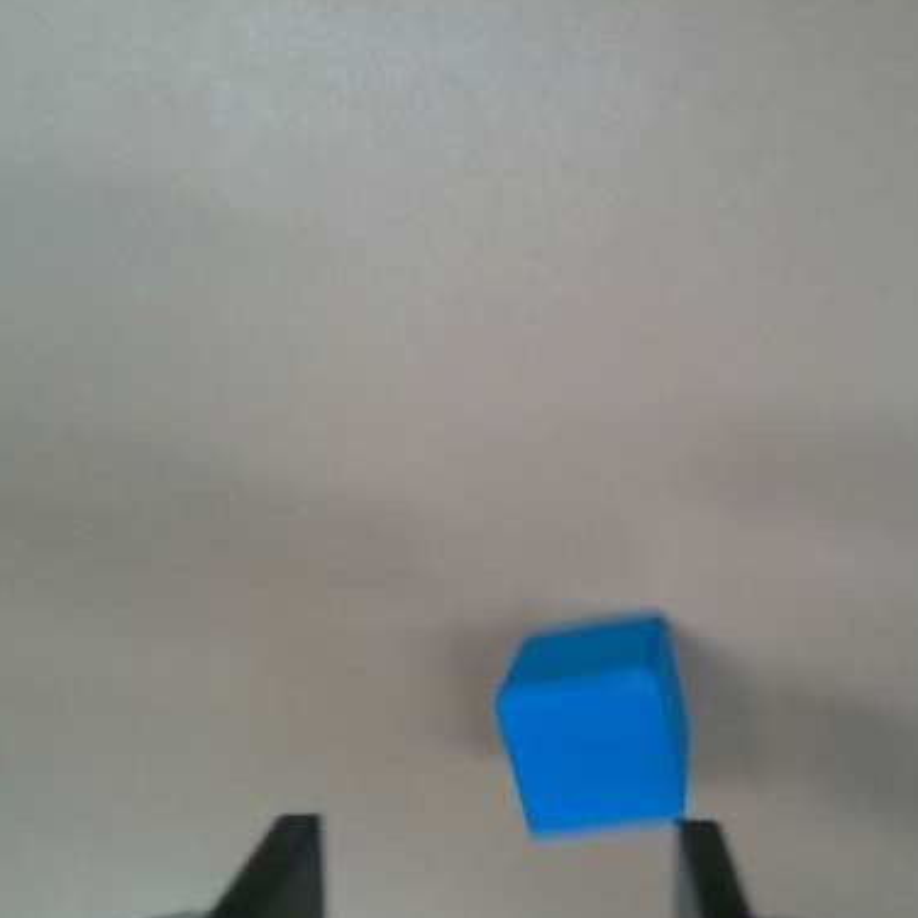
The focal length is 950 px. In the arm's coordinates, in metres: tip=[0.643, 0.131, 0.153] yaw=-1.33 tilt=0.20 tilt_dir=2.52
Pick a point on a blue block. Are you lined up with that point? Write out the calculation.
Blue block: pixel (596, 721)
Where the gripper would land: (577, 661)
Offset right in the picture ≈ 0.007 m
Offset up in the picture ≈ -0.014 m
Picture right, in the arm's axes = (cos(yaw), sin(yaw)) = (cos(-1.33), sin(-1.33)) = (0.238, -0.971)
Picture up, in the arm's axes = (-sin(yaw), cos(yaw)) = (0.971, 0.238)
Move = offset right × picture right + offset up × picture up = 0.007 × (0.238, -0.971) + (-0.014) × (0.971, 0.238) = (-0.012, -0.010) m
New position = tip + move = (0.643, 0.131) + (-0.012, -0.010) = (0.631, 0.121) m
Distance to move = √((-0.012)² + (-0.010)²) = 0.016 m
Lined up (within 0.02 m)? 0.016 < 0.02, so yes
